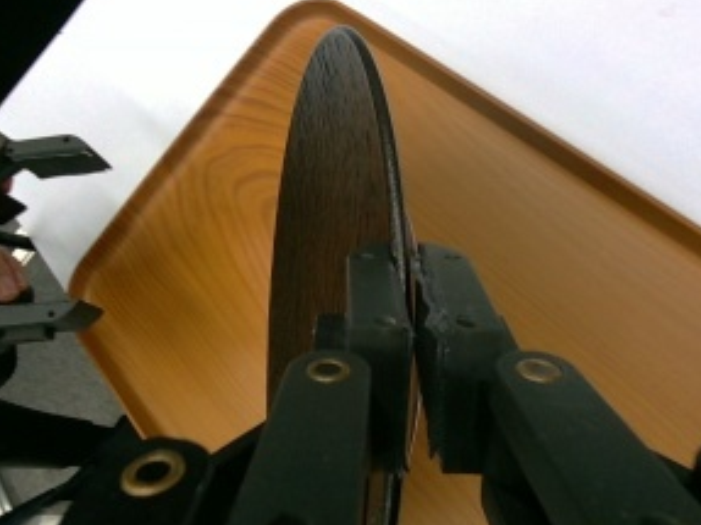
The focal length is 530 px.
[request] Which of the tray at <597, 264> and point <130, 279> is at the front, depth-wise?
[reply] tray at <597, 264>
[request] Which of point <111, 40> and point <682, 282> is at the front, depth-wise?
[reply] point <682, 282>
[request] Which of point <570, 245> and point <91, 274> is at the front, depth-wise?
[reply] point <570, 245>
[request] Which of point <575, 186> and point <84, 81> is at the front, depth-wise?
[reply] point <575, 186>
